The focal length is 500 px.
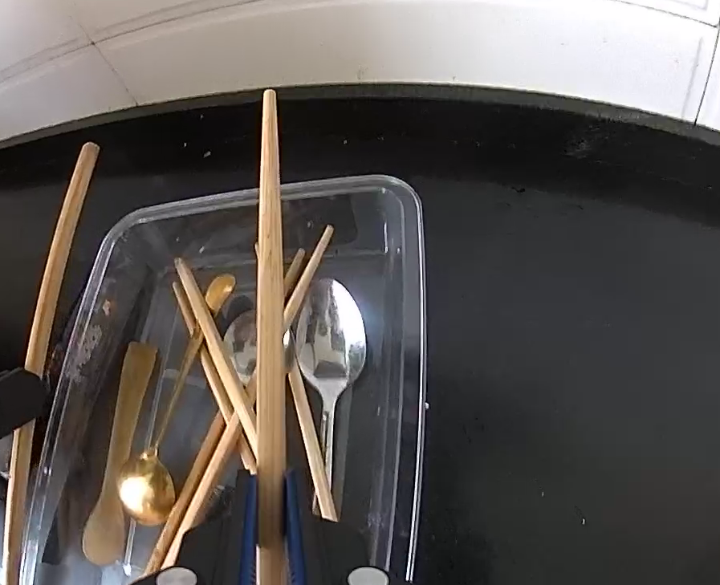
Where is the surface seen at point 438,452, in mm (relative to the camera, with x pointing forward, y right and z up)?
(254, 44, -84)

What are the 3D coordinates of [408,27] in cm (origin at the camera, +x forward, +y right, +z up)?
(30.6, 4.1, 18.3)

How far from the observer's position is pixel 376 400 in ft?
0.87

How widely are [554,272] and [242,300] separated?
19.4 cm

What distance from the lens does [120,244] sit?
30.4 centimetres

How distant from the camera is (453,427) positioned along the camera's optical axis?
0.26m

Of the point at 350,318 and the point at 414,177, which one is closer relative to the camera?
the point at 350,318

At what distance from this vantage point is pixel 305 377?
257mm

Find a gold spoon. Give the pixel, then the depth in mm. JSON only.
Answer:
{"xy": [147, 483], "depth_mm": 243}

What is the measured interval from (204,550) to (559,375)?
234 mm

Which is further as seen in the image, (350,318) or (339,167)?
(339,167)

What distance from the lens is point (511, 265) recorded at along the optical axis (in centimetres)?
30.3

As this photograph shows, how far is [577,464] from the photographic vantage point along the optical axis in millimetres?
237

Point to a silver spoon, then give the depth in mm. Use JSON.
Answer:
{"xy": [331, 339], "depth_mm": 266}

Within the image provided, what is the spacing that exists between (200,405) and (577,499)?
22.5 centimetres

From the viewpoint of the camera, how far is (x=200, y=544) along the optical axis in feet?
0.26

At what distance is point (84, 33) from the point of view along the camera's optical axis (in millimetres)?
327

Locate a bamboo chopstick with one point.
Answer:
[53,290]

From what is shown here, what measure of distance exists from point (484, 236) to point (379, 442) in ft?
0.49

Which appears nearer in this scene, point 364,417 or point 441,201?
point 364,417

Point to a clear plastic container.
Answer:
(418, 322)
